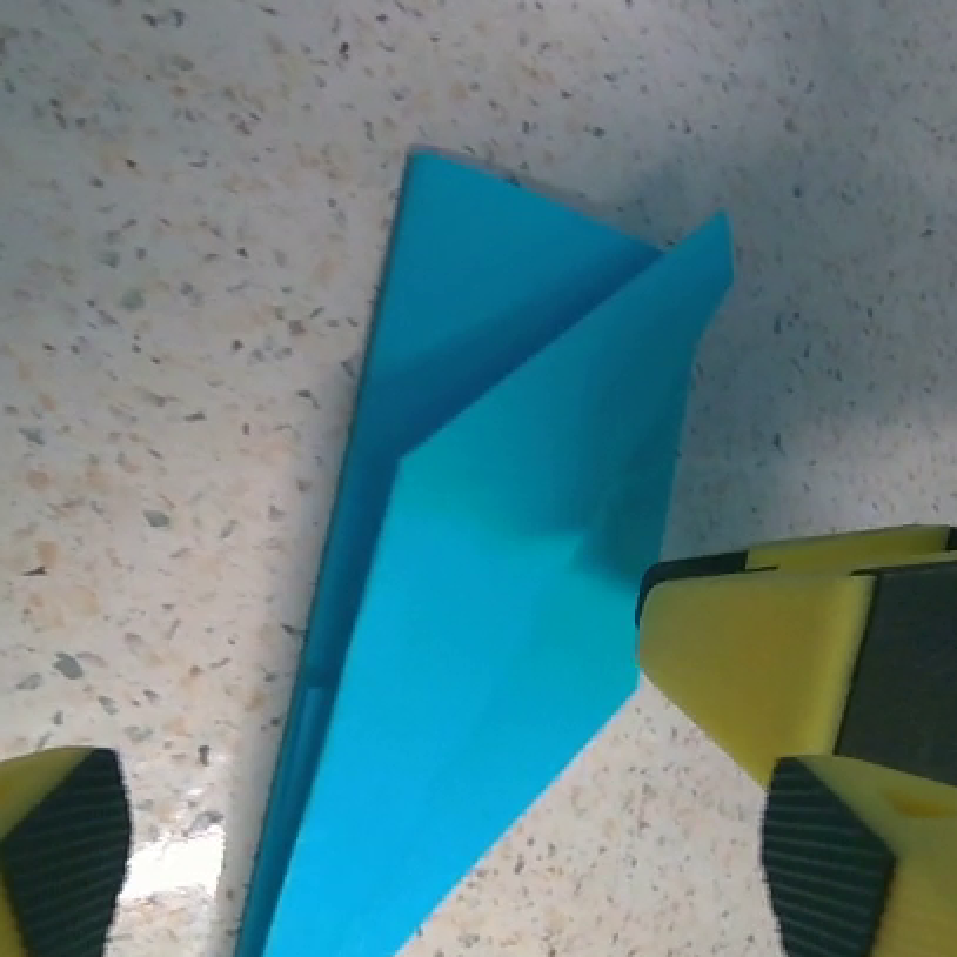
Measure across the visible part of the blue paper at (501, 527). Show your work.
Real span ≈ 15.4 cm
Opposite edges: (413, 932), (571, 211)
Span in pixels = sqrt((571 - 413)^2 + (932 - 211)^2) = 738 px
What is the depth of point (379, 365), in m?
0.171
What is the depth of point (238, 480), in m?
0.157
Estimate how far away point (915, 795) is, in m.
0.078
